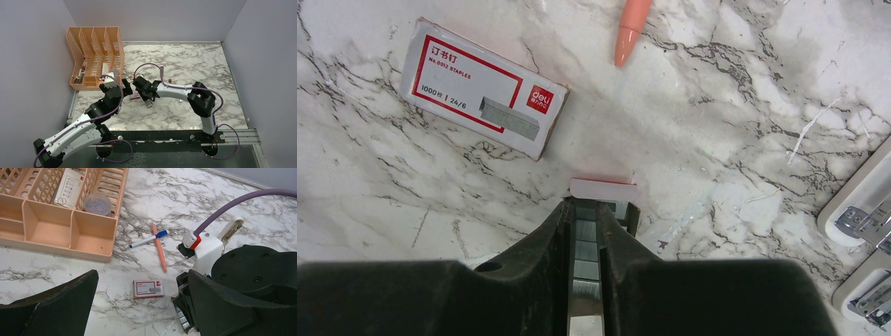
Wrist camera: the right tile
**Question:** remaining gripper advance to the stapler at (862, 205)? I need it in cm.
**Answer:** approx. 0.6 cm

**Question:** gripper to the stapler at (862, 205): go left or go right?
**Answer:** right

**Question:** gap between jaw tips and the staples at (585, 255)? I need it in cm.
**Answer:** approx. 2.7 cm

